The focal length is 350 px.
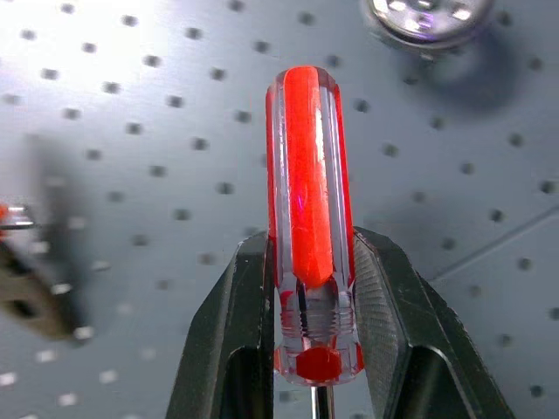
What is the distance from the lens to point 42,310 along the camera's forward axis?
0.487 ft

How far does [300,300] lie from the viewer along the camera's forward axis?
87 millimetres

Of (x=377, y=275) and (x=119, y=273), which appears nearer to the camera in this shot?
(x=377, y=275)

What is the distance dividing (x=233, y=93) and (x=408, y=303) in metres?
0.124

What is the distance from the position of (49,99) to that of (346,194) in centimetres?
14.7

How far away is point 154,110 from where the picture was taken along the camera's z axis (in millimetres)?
157

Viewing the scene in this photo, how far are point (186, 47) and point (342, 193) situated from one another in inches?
4.46

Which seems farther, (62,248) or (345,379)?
(62,248)

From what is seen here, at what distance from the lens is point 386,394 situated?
0.211ft

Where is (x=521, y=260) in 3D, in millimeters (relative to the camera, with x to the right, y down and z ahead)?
(108, 22, 150)

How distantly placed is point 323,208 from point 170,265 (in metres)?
0.094

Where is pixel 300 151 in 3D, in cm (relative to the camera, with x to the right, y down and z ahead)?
(0.6, -1.5, 9.0)

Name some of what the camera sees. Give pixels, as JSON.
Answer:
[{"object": "clear red handle", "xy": [307, 209]}]

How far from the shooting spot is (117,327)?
15.5 centimetres

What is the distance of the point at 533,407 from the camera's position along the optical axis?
0.493ft

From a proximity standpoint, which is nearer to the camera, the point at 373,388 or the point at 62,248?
the point at 373,388

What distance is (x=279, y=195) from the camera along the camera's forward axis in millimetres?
92

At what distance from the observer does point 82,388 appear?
0.511 ft
